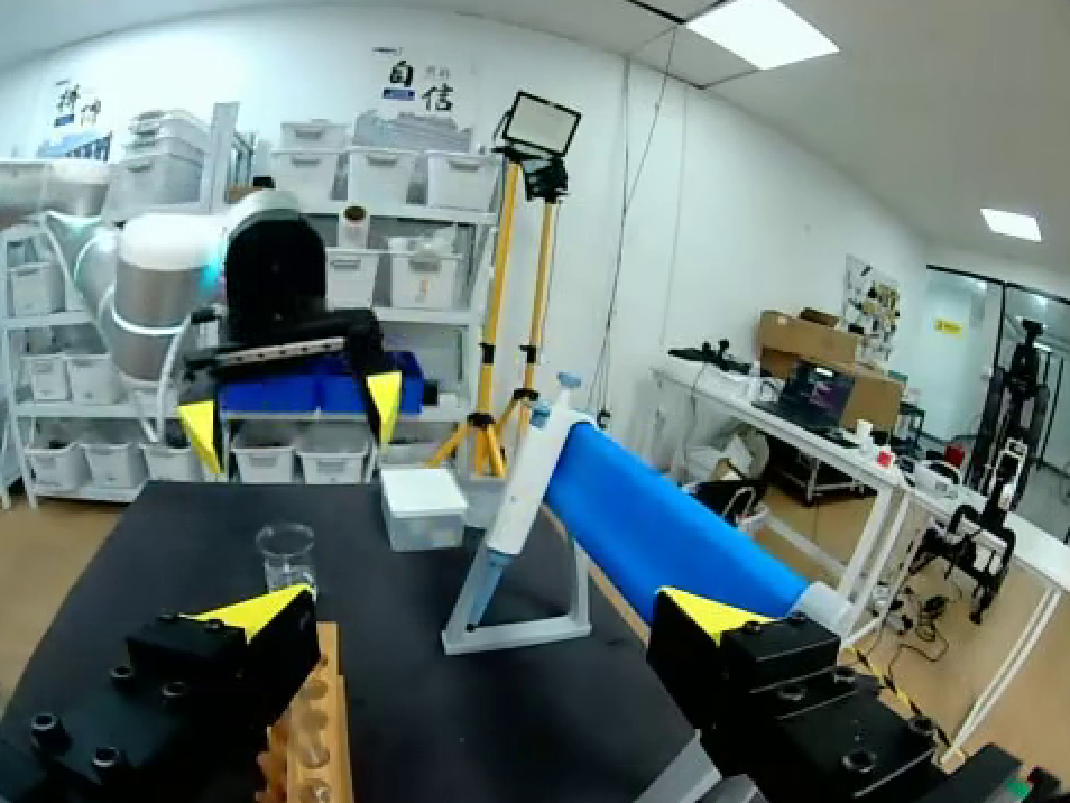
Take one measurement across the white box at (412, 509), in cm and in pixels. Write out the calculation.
Real size ≈ 11.3 cm
Edge pixels: (382, 509), (467, 509)
Apparent size = 467 − 382 = 85 px
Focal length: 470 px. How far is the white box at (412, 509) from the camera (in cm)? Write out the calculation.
Distance = focal length × real size / apparent size = 470 × 11.3 / 85 = 62.5 cm
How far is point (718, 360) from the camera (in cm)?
215.8
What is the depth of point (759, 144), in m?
2.488
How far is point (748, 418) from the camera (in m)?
1.791
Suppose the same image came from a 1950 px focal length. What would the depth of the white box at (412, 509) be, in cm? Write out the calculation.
Distance = focal length × real size / apparent size = 1950 × 11.3 / 85 = 259.2 cm
